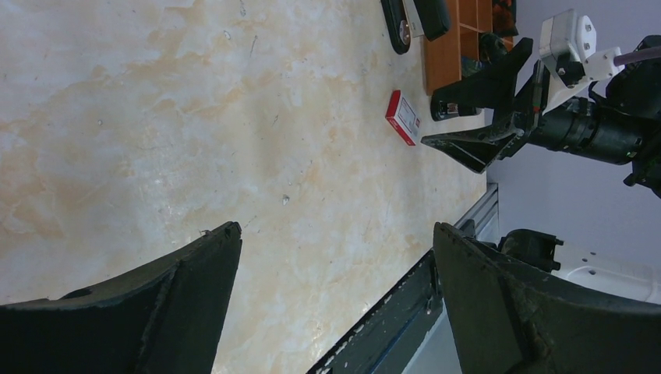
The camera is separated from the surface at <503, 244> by 53cm.
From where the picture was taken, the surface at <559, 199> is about 75cm away.
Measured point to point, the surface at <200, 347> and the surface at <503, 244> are 53cm apart.
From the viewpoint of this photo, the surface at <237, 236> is 15cm away.
